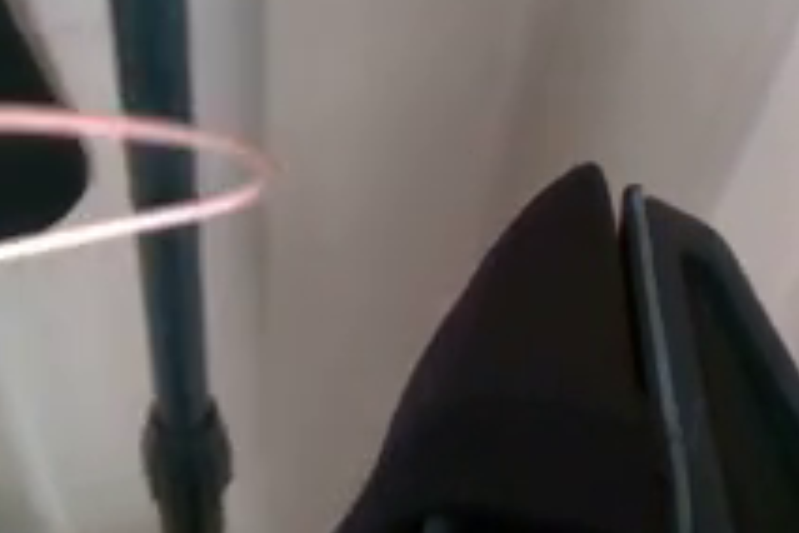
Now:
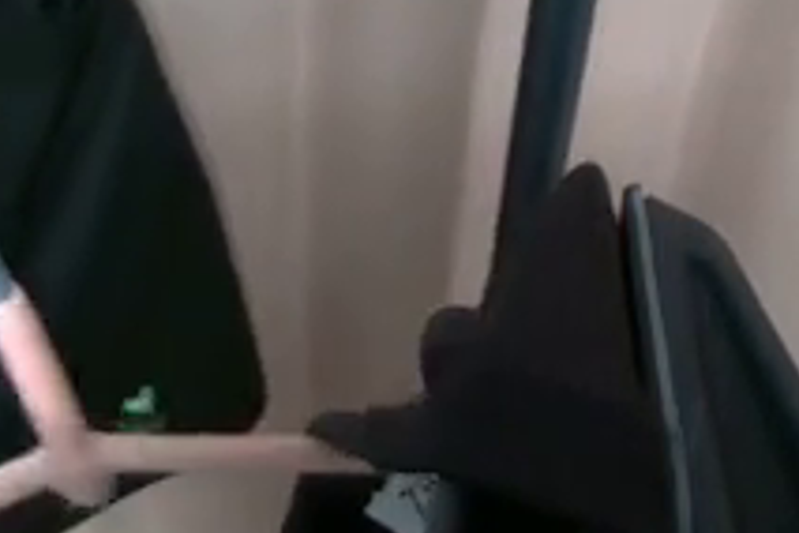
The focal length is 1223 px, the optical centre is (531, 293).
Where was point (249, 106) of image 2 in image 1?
out of view
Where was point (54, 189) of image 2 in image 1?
out of view
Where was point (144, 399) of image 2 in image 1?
out of view
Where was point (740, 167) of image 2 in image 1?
out of view
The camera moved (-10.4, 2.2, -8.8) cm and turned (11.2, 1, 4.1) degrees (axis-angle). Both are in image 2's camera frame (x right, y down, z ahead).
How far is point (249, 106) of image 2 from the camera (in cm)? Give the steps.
In image 1: out of view, so can't triangulate
Depth ≈ 71.0 cm
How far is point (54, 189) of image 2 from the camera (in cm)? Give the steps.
In image 1: out of view, so can't triangulate
Depth ≈ 57.9 cm
